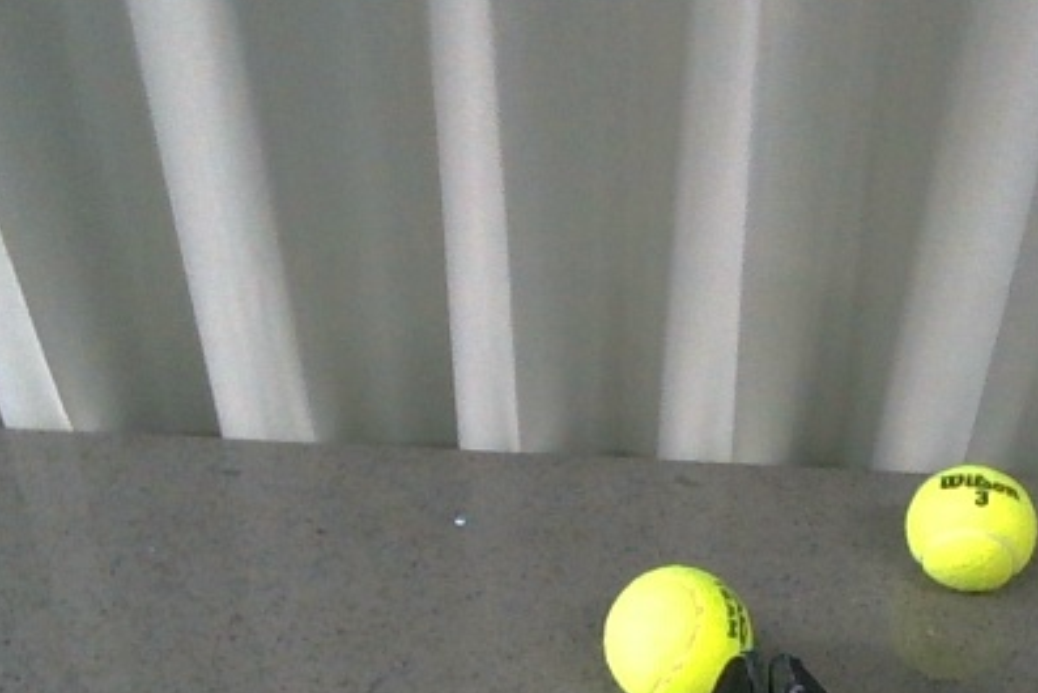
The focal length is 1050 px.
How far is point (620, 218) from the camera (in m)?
0.62
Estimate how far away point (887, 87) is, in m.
0.58
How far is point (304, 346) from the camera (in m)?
0.66
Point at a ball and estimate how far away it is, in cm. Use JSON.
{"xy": [971, 526], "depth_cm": 54.9}
